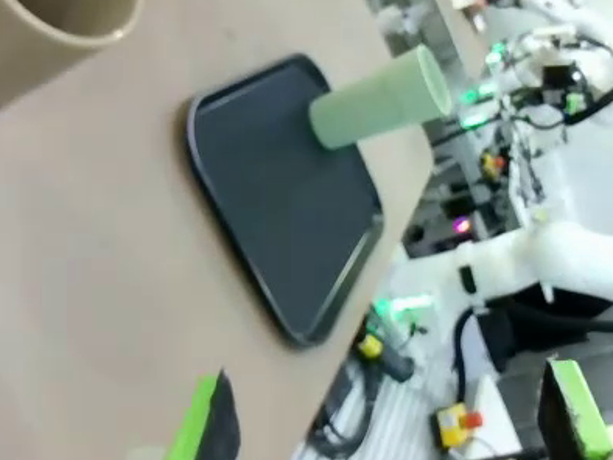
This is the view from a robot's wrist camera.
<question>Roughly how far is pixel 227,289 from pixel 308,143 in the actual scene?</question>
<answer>26.4 cm</answer>
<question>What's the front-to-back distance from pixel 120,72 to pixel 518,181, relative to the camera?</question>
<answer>209.7 cm</answer>
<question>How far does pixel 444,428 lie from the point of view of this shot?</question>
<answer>111.4 cm</answer>
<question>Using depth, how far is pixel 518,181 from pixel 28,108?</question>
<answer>248.2 cm</answer>
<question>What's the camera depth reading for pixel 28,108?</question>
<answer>33.8 cm</answer>
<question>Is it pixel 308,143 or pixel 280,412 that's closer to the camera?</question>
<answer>pixel 280,412</answer>
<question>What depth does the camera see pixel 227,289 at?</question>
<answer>47.1 cm</answer>
